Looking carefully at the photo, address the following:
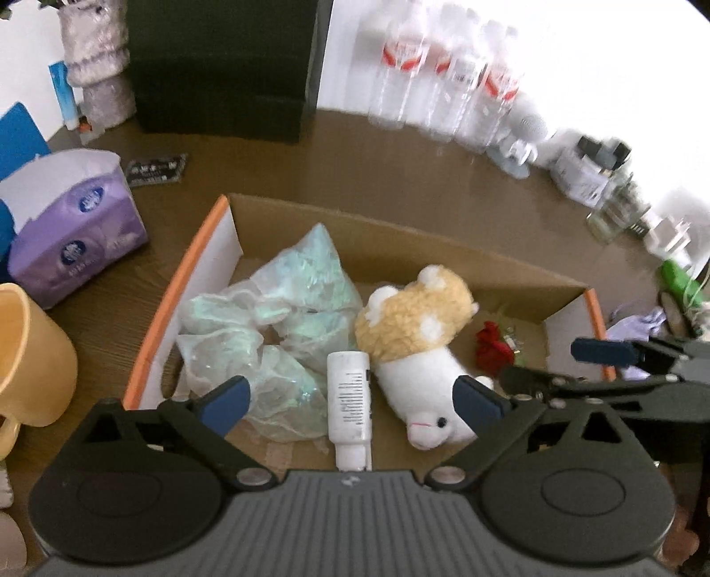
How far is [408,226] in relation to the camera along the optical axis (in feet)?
1.155

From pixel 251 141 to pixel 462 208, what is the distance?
0.287m

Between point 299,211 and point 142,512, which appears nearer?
point 142,512

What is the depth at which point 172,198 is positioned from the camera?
1.036 feet

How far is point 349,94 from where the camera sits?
1.487 feet

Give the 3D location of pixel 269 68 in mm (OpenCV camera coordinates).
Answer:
(-97, -266, 308)

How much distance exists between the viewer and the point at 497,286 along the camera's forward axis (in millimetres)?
275

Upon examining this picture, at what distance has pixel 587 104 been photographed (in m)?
0.395

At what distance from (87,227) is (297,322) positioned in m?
0.198

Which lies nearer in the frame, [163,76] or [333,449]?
[333,449]

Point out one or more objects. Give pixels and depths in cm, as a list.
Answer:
- white bottle (349, 409): 20.3 cm
- cardboard box (285, 220): 24.9 cm
- plush lamb (417, 351): 21.0 cm

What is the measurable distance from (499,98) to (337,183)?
0.917 ft

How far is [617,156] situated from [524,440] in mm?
667

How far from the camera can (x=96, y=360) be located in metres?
0.213

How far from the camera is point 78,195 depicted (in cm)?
20.1

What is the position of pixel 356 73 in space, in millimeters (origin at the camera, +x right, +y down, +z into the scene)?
(6, -344, 424)

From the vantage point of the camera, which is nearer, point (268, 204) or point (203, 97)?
point (268, 204)

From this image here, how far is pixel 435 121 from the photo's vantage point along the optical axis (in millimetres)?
454
